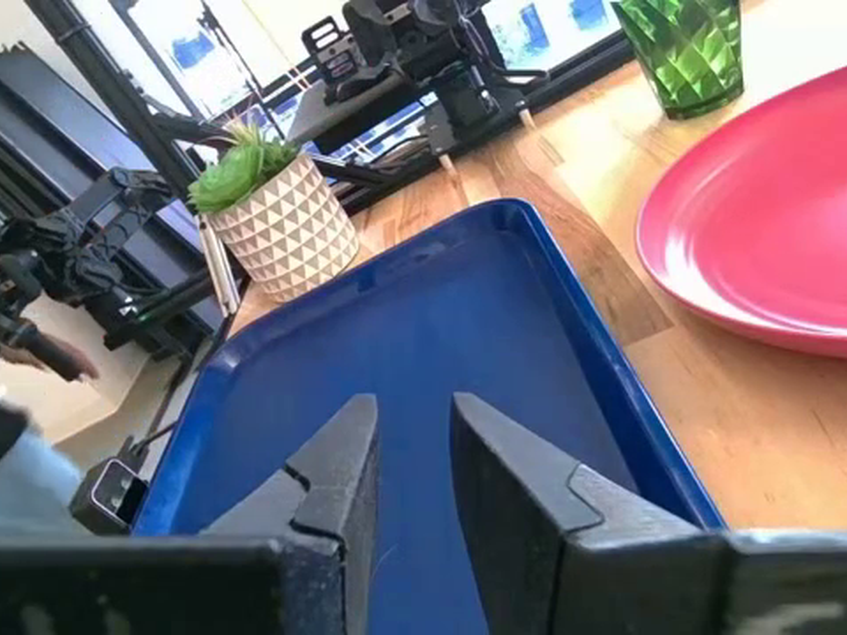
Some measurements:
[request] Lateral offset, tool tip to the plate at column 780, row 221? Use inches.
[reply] right: 9.1 inches
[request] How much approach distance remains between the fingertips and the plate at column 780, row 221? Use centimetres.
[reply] 23.6 centimetres
